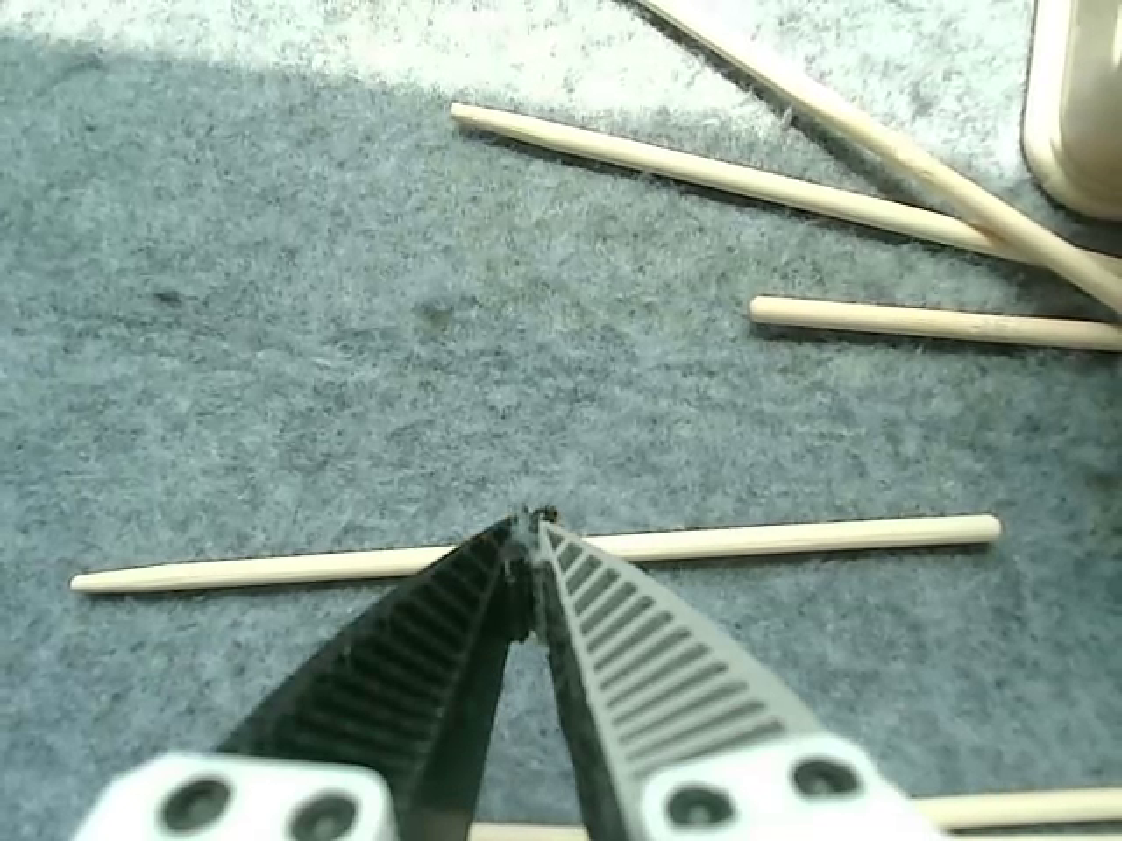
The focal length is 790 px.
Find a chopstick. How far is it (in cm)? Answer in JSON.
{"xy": [882, 214], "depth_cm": 16.9}
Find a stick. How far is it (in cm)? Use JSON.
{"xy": [698, 544], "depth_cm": 16.2}
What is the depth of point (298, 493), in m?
0.173
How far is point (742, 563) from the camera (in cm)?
16.3
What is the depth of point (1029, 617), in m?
0.158
